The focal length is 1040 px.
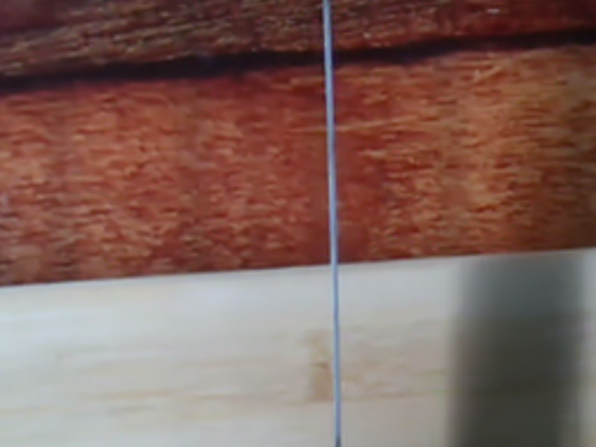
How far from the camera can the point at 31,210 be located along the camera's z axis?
0.323 meters

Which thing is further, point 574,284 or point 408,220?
point 408,220

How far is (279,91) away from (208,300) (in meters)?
0.069

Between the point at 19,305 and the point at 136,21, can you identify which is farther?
the point at 136,21

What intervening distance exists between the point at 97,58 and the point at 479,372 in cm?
15.0

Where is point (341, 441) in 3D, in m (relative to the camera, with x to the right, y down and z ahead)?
(0.012, 0.062, 0.294)

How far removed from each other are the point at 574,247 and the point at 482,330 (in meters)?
0.043

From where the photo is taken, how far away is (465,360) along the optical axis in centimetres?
29.5

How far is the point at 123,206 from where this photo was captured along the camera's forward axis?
322mm

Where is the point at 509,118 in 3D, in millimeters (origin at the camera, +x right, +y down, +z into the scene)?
(65, -32, 318)

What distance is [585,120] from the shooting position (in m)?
0.317

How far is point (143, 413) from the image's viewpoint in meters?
0.298

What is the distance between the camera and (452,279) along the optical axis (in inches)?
11.74

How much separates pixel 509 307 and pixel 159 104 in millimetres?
123

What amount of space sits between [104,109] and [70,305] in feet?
0.206

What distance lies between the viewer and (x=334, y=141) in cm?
31.9

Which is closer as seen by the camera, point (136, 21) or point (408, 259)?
point (408, 259)

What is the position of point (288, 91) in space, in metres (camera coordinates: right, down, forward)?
(-0.003, -0.041, 0.322)

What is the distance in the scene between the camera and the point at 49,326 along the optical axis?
11.88 inches

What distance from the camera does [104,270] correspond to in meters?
0.321

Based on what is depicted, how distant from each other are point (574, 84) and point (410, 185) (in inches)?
2.34
